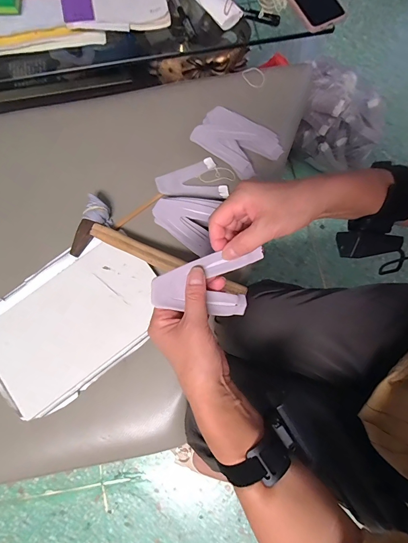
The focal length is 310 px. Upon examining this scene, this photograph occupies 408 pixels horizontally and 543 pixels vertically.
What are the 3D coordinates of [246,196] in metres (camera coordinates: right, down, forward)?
(0.040, -0.070, 0.297)

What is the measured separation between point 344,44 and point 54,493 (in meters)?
1.626

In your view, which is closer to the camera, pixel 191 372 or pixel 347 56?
pixel 191 372

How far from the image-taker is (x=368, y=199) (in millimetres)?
304

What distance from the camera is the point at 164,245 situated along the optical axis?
1.743ft

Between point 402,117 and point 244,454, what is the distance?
117.5 cm

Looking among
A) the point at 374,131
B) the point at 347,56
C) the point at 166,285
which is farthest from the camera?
the point at 347,56

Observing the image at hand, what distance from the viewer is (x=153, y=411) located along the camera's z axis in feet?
1.571

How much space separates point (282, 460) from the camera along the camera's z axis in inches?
10.92

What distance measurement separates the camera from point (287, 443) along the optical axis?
0.296 meters

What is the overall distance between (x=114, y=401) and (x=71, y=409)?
6.7 centimetres

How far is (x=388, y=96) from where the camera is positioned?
1047mm

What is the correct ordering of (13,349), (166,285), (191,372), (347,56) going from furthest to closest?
1. (347,56)
2. (13,349)
3. (166,285)
4. (191,372)

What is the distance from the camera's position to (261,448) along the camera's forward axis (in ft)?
0.906

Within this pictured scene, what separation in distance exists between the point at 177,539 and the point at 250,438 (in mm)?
688

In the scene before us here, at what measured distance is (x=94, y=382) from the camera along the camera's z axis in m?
0.485

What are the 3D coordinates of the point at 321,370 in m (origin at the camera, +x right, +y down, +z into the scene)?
(0.172, 0.145, 0.448)

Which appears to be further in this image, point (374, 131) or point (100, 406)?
point (374, 131)

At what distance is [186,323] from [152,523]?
2.425ft

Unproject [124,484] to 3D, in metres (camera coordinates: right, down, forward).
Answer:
(-0.201, 0.538, 0.769)

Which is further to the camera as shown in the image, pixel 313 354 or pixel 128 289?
pixel 128 289

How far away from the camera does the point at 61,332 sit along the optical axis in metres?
0.504

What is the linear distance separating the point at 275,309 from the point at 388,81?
1059 millimetres
